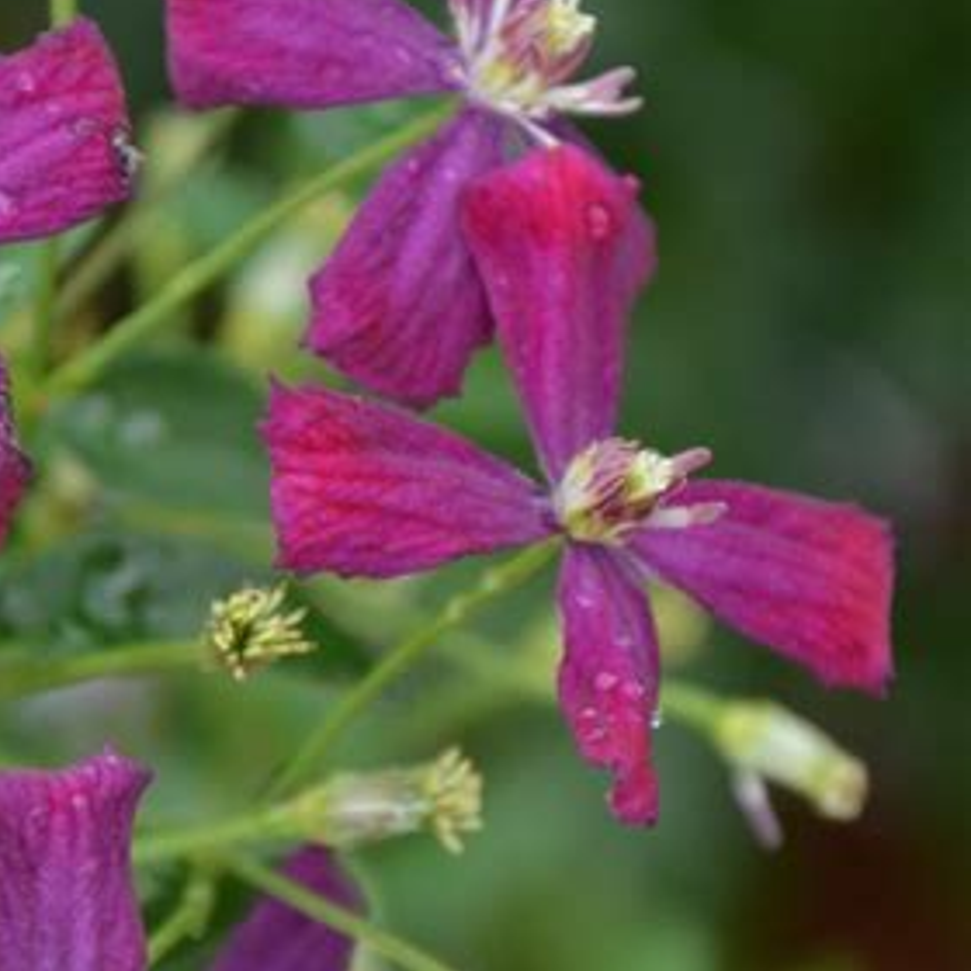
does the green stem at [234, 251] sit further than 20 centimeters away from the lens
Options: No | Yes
Yes
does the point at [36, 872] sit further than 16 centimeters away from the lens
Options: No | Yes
Yes
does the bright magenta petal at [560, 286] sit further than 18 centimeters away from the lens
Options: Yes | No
Yes
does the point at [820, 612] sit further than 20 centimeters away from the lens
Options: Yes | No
Yes
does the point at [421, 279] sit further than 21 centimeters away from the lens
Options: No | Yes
Yes
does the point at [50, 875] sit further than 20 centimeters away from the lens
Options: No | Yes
Yes
